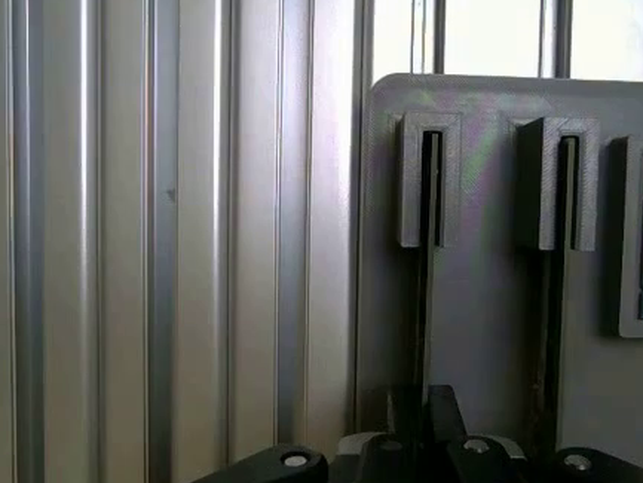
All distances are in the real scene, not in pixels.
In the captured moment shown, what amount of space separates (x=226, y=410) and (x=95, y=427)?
0.041 m

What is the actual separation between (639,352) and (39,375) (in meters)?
0.185

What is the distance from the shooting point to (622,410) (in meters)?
0.172

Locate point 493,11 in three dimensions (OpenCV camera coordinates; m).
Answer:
(0.053, -0.070, 0.174)

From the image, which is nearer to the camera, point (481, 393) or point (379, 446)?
point (379, 446)

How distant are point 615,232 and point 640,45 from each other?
60 mm

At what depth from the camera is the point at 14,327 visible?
0.186 metres

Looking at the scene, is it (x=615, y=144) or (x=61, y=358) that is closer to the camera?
(x=615, y=144)

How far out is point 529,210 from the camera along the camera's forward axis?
157 millimetres

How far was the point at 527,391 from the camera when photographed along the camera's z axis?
0.568 ft

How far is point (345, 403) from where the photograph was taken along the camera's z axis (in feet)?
0.597

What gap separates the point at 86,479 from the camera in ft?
0.614

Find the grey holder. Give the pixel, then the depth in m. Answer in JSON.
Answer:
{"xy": [486, 318], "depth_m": 0.173}

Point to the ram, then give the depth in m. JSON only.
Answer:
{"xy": [420, 309], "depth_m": 0.170}

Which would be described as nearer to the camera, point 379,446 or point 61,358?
point 379,446

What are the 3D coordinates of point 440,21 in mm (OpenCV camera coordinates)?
(37, -68, 176)

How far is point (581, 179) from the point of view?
0.478 ft

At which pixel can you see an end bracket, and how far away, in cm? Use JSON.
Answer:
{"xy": [426, 179], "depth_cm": 15.2}

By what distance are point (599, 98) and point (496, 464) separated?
0.385 feet

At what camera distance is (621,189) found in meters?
0.160
